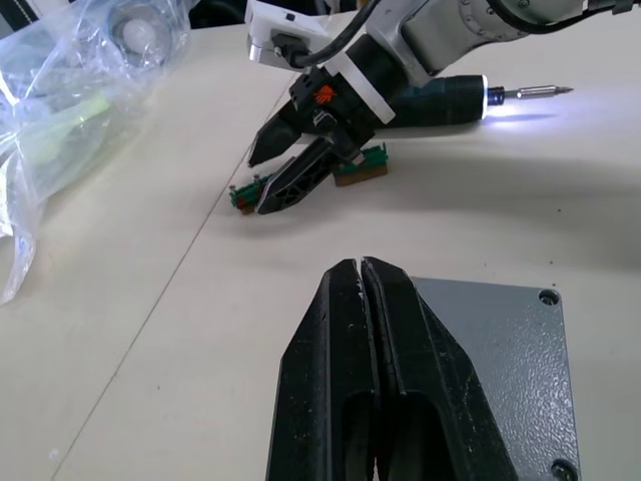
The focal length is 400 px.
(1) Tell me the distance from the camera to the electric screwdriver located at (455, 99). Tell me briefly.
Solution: Roughly 12.6 inches from the viewpoint.
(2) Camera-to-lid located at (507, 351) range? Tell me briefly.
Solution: Somewhere near 5.2 inches.
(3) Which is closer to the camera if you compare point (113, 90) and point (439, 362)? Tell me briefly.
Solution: Point (439, 362).
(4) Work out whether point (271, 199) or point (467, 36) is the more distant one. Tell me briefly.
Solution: Probably point (271, 199).
